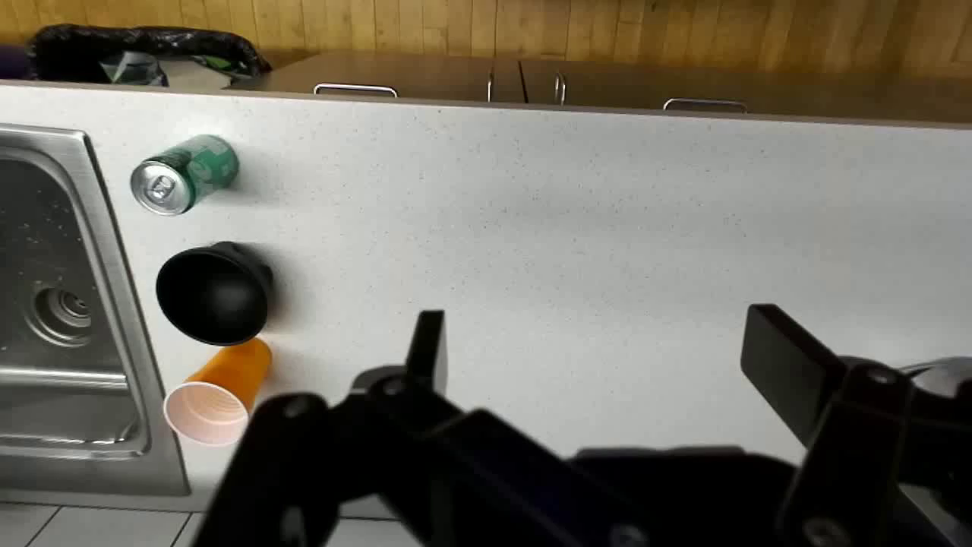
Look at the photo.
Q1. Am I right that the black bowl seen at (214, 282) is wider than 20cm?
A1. No

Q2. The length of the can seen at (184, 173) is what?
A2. About 10.8cm

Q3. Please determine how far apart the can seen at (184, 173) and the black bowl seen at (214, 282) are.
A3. About 18.4cm

